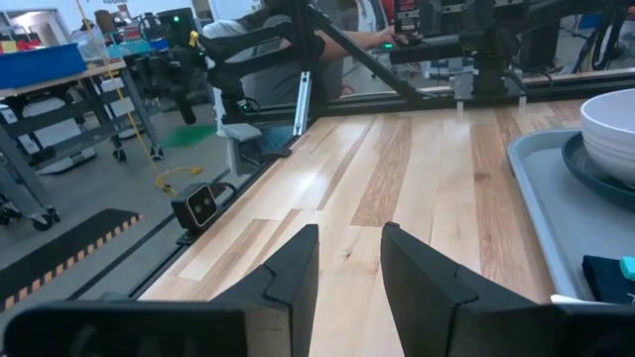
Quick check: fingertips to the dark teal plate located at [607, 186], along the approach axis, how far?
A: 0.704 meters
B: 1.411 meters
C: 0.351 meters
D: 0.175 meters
D
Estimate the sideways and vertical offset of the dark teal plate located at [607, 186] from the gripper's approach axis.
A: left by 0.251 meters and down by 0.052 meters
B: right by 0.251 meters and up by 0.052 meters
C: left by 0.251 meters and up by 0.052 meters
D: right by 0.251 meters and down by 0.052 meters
D
